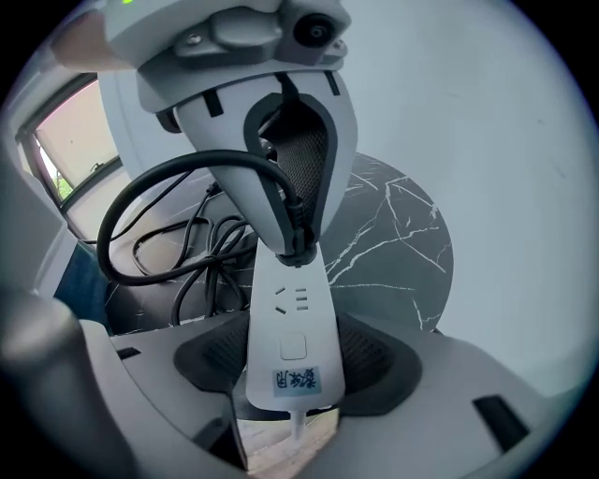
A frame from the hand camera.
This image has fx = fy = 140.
Where along the depth axis is the spot at [343, 294], counting from the camera, in centimetres?
Depth: 11.8 cm.
How much farther off is the spot at [365, 190] than the spot at [339, 320], in centimetres?
Around 16.2 cm, I think.
what is distance of the spot at [416, 280] to the camera
(Unit: centimetres)
It's roughly 12.2 cm from the lens.
which is deeper the spot at [207, 194] or the spot at [177, 189]
the spot at [177, 189]
